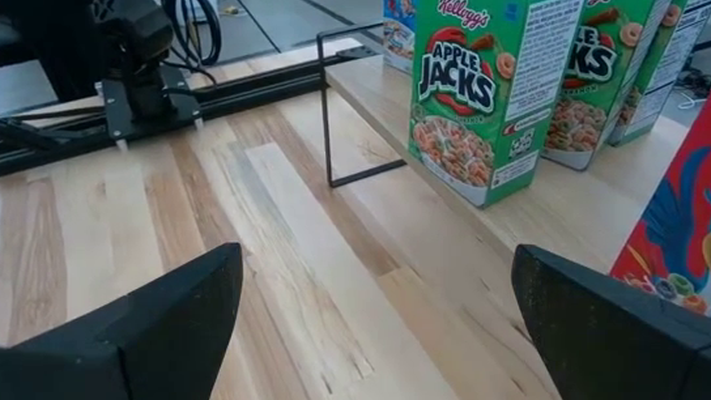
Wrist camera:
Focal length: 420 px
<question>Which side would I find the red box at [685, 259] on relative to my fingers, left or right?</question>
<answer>Confirmed: right.</answer>
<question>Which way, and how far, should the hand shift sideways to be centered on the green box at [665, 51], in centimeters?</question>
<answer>For the green box at [665, 51]: 18.3 centimeters right.</answer>
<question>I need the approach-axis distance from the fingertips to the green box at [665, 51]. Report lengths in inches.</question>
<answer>Approximately 6.6 inches.</answer>
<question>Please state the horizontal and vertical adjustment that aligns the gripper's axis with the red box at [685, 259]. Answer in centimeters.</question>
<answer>It's 12.5 centimeters right and 2.7 centimeters down in the gripper's frame.</answer>
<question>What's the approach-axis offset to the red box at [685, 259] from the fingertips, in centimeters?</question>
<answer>I'd say 5.0 centimeters.</answer>
